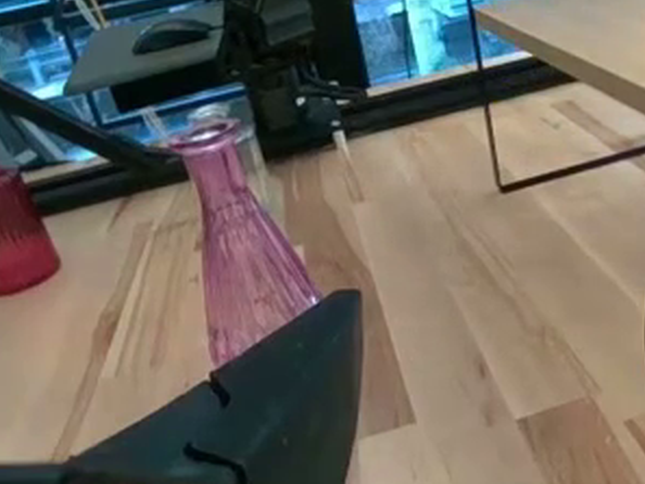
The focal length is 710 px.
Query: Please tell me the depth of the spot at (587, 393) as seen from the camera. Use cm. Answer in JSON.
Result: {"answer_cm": 32.7}
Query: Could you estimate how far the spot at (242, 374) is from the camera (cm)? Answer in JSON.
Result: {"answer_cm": 7.9}
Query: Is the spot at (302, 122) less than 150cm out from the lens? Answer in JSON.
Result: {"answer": true}
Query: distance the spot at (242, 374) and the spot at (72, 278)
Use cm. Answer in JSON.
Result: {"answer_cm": 56.3}
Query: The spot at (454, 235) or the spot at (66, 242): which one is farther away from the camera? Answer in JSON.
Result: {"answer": "spot at (66, 242)"}
